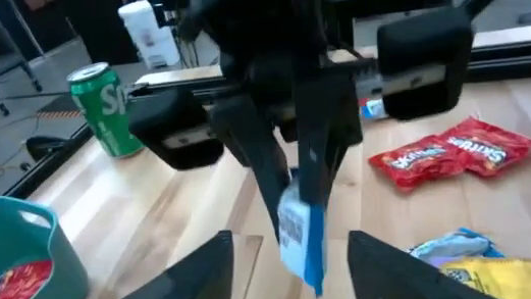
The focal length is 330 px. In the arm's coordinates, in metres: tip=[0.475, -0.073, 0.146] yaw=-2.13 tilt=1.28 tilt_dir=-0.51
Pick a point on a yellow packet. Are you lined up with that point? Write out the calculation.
Yellow packet: pixel (527, 284)
Spot straight below the gripper: below the image
Gap right in the image ~ 0.133 m
Gap up in the image ~ 0.046 m
Image right, in the arm's axes = (cos(yaw), sin(yaw)) = (cos(-2.13), sin(-2.13)) = (-0.531, -0.848)
Image up, in the arm's axes = (-sin(yaw), cos(yaw)) = (0.848, -0.531)
Move = gap right * image right + gap up * image up = 0.133 * (-0.531, -0.848) + 0.046 * (0.848, -0.531) = (-0.032, -0.137) m
Goal = tip + move = (0.475, -0.073) + (-0.032, -0.137) = (0.443, -0.210) m
Length of the move = sqrt((-0.032)**2 + (-0.137)**2) = 0.141 m
Lined up (within 0.02 m)? 0.141 >= 0.02, so no
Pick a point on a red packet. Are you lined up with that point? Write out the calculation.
Red packet: pixel (493, 147)
Spot straight below the gripper: below the image
Gap right in the image ~ 0.201 m
Gap up in the image ~ 0.205 m
Image right, in the arm's axes = (cos(yaw), sin(yaw)) = (cos(-2.13), sin(-2.13)) = (-0.531, -0.848)
Image up, in the arm's axes = (-sin(yaw), cos(yaw)) = (0.848, -0.531)
Move = gap right * image right + gap up * image up = 0.201 * (-0.531, -0.848) + 0.205 * (0.848, -0.531) = (0.067, -0.279) m
Goal = tip + move = (0.475, -0.073) + (0.067, -0.279) = (0.542, -0.352) m
Length of the move = sqrt(0.067**2 + (-0.279)**2) = 0.287 m
Lined up (within 0.02 m)? 0.287 >= 0.02, so no
